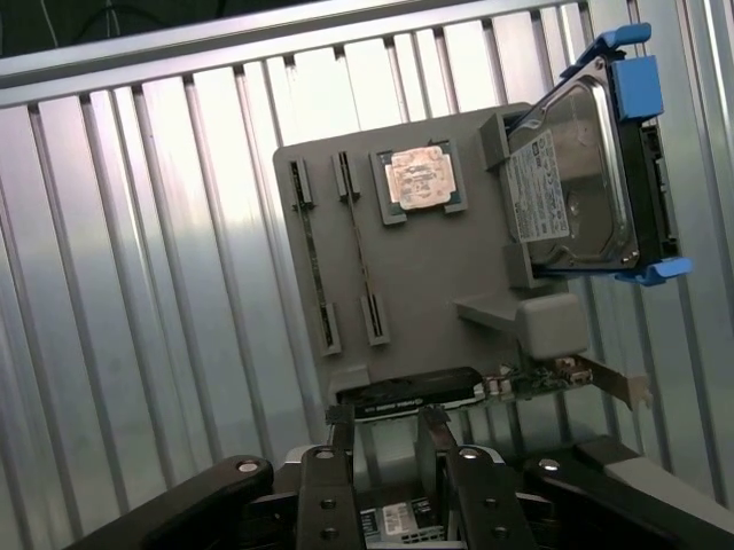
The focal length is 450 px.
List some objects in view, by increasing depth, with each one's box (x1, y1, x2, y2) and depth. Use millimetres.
- hard drive: [503, 52, 679, 274], 231 mm
- computer processor chip: [385, 146, 456, 211], 334 mm
- gray plastic tray: [274, 105, 526, 393], 347 mm

